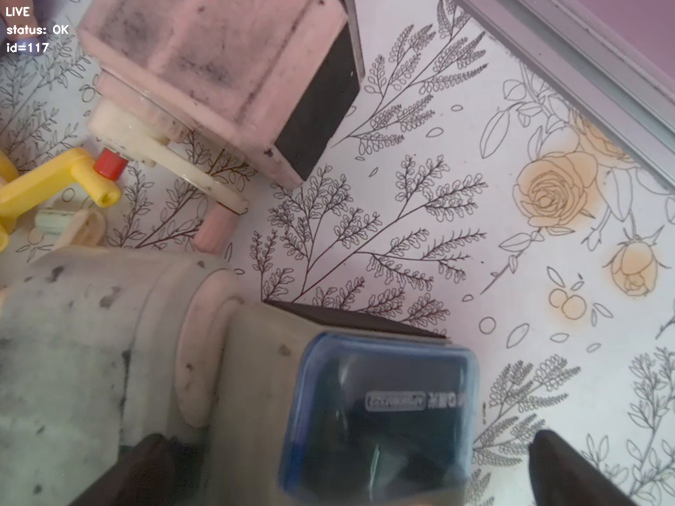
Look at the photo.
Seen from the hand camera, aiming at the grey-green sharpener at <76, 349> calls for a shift up.
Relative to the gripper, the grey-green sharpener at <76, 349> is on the left.
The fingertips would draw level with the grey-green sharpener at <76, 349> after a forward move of 2.1 cm.
